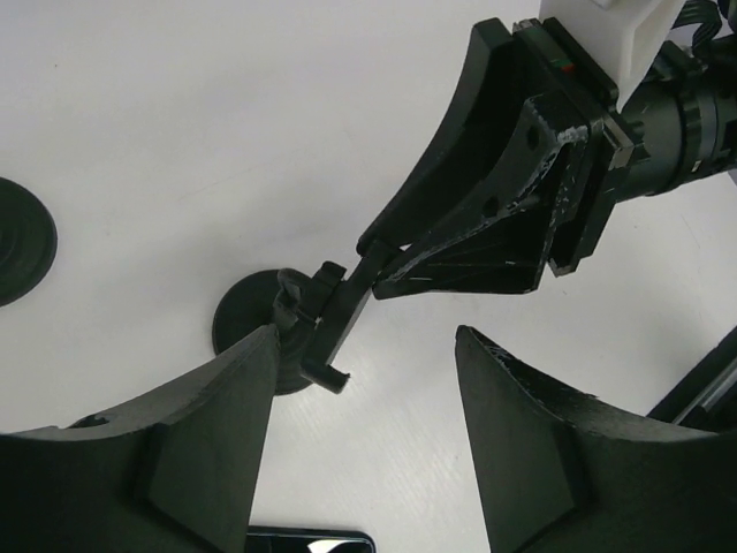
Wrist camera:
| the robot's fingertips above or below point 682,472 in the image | above |
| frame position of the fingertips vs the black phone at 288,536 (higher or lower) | higher |
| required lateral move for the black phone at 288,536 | left |
